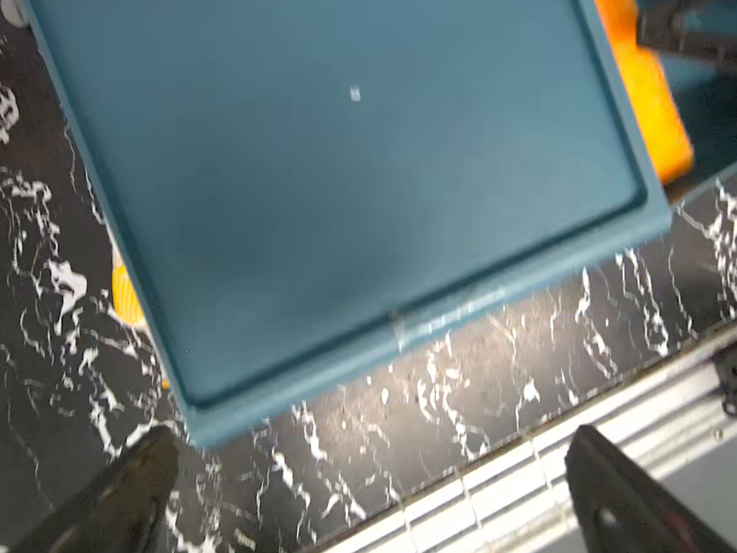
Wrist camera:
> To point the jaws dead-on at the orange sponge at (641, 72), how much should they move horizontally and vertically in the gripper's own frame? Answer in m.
0.131 m to the right and 0.060 m up.
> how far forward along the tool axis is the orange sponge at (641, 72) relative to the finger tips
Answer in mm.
About 143 mm.
